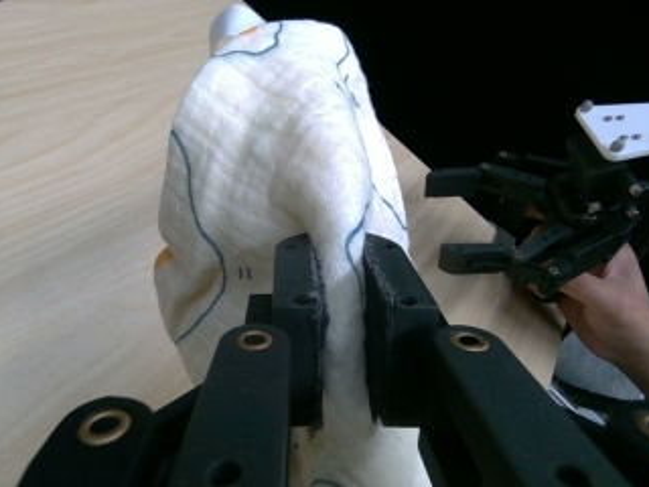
**Can you see whether the spot at column 25, row 21 or the white cloth at column 272, row 153 is farther from the camera?**
spot at column 25, row 21

**What's the range from the camera to the spot at column 53, row 238 (cm)? Number only.**
22.8

**Of the spot at column 297, row 350 and the spot at column 167, row 118, which has the smaller depth?**
spot at column 297, row 350

**Of the spot at column 435, row 366 and the spot at column 347, row 258, which lies nearer to the camera?**
spot at column 435, row 366

